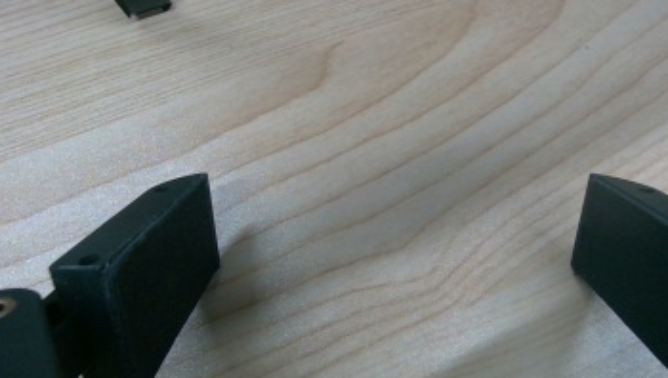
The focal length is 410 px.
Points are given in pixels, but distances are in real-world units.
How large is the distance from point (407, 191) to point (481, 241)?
0.073 feet

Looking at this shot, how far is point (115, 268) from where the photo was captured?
62 millimetres

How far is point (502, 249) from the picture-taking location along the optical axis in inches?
3.90

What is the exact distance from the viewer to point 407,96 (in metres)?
0.119

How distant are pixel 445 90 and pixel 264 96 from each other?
0.053 metres

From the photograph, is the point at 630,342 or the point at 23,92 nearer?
the point at 630,342

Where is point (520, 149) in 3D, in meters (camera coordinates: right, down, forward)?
(0.051, -0.011, 0.111)

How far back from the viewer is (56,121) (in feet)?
0.391

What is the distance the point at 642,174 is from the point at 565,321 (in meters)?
0.048

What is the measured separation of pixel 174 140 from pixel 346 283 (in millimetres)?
61

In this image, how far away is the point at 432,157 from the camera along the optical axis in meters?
0.111

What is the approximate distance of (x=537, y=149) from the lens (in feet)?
0.363

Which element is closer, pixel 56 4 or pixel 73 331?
pixel 73 331

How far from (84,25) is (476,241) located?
0.439ft

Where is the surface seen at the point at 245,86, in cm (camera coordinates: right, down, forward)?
(-2.6, -3.0, 12.2)

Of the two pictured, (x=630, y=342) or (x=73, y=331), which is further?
(x=630, y=342)

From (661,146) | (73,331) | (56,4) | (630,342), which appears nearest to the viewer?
(73,331)

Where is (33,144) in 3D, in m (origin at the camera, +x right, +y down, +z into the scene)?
(-0.081, -0.012, 0.116)

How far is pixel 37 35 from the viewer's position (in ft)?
0.434

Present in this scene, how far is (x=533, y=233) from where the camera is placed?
0.100 m

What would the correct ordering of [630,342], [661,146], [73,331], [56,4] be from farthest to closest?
[56,4], [661,146], [630,342], [73,331]

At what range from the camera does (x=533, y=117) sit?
0.115 m

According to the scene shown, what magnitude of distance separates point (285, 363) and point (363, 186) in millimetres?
46
